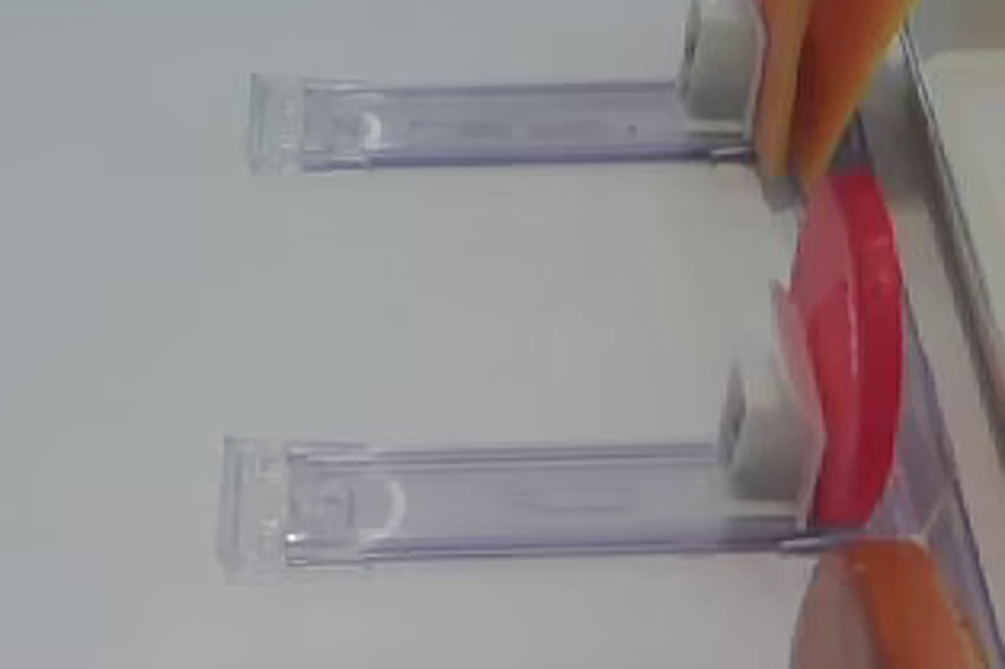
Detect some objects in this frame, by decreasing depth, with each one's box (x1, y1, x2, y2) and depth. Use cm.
clear plastic rail: [246, 77, 752, 173]; 48.9 cm
clear plastic rail: [218, 439, 810, 579]; 40.0 cm
red toy tomato slice: [791, 170, 906, 528]; 34.9 cm

